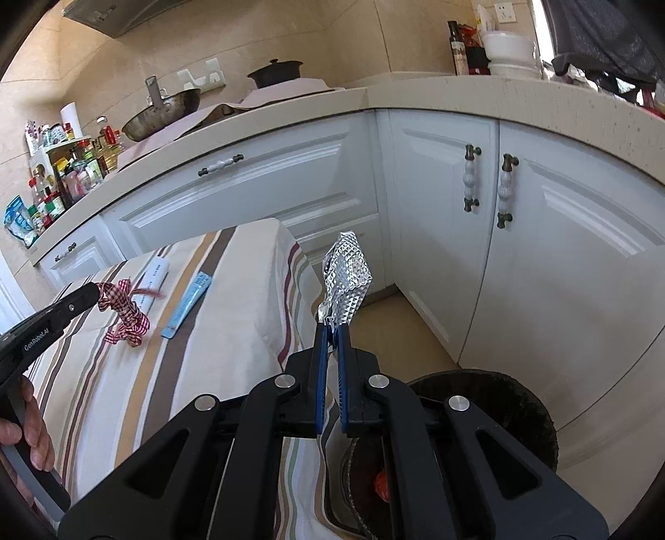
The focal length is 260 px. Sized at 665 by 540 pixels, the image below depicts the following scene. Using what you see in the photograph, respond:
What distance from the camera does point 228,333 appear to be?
207 millimetres

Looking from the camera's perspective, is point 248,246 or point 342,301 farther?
point 248,246

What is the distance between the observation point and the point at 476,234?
0.425m

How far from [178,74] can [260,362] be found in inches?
43.99

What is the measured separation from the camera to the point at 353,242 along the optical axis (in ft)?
0.531

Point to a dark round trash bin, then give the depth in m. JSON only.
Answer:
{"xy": [498, 398], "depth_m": 0.269}

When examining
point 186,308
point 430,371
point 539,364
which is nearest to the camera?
point 186,308

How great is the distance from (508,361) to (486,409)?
187mm

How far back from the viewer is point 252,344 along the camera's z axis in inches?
7.75

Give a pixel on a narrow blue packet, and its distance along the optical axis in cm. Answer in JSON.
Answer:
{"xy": [186, 305], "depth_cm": 23.7}

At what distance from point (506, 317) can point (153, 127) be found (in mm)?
1053

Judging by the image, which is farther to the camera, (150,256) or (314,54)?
(314,54)

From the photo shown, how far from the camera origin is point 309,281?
0.456 m

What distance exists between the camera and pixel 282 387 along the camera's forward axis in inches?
2.96

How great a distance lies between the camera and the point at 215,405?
0.065 metres

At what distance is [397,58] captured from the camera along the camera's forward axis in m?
0.559

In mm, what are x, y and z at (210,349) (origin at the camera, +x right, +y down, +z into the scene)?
(-106, 70, 195)

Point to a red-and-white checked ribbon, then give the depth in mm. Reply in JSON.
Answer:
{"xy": [124, 311], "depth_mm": 183}

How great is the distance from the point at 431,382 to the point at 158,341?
1.092 feet

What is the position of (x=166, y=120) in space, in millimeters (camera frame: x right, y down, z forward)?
(-519, -460, 570)
